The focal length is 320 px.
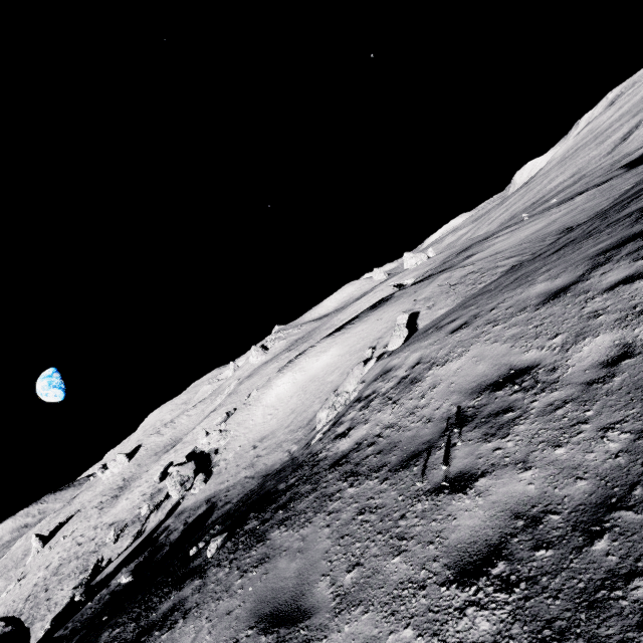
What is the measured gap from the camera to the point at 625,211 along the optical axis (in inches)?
326

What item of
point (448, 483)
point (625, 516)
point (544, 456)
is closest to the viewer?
point (625, 516)

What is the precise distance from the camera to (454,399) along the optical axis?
5305 millimetres

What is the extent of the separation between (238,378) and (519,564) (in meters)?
58.2

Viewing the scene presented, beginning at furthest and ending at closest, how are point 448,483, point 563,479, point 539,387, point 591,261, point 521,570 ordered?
point 591,261 → point 539,387 → point 448,483 → point 563,479 → point 521,570

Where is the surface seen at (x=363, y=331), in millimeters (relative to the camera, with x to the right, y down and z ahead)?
(2150, 492, 16578)

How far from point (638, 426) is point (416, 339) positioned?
22.6 feet

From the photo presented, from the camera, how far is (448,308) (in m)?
11.7

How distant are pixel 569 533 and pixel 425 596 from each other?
3.97 feet

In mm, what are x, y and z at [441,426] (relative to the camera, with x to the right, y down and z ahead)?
(1841, 1610, 4930)

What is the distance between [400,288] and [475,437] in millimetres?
16271

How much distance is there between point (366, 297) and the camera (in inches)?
1458

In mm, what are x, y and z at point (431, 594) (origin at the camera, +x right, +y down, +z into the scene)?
(888, 2201, 2594)

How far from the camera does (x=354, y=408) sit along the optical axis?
8203mm

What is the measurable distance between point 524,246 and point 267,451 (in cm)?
1322

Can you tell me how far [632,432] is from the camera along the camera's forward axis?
268 cm

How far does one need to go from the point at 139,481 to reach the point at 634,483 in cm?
4958

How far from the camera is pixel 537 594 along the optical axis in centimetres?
209

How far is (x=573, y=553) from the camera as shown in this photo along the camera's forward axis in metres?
2.15

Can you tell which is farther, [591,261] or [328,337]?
[328,337]

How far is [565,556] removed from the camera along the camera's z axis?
2176 millimetres

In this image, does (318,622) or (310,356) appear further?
(310,356)

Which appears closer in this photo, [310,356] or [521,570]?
[521,570]
